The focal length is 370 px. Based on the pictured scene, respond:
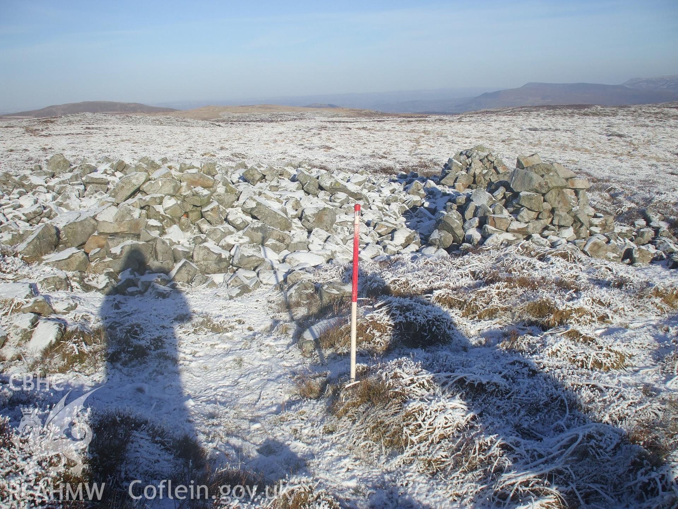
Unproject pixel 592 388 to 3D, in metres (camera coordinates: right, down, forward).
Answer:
(3.15, 1.66, 4.62)

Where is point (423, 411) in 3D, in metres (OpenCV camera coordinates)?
(0.96, 1.79, 4.24)

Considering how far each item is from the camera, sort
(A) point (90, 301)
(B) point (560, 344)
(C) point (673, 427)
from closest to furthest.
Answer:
(C) point (673, 427) → (B) point (560, 344) → (A) point (90, 301)

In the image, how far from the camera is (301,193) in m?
12.7

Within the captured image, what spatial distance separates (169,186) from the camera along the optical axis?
31.3 feet

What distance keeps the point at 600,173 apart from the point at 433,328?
20018mm

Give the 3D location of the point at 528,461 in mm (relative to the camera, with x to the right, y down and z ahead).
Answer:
(1905, 2075, 3725)

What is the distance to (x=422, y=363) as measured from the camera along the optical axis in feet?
16.8

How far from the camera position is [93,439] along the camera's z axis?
11.7ft

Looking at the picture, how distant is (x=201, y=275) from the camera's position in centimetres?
816

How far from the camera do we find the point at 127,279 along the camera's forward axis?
25.2 ft

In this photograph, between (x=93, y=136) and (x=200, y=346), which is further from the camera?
(x=93, y=136)

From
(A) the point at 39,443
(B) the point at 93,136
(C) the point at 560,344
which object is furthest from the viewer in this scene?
(B) the point at 93,136

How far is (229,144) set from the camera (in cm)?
2886

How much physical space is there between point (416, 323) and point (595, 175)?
1918 cm

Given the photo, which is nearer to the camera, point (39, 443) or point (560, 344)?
point (39, 443)

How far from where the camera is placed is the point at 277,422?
4598 millimetres

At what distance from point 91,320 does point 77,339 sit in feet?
2.75

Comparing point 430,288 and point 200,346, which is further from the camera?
point 430,288

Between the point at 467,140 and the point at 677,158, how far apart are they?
13.6 metres

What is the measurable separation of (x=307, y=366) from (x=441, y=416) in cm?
224

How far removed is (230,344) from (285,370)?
1.27 m

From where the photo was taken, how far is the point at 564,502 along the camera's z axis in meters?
3.33
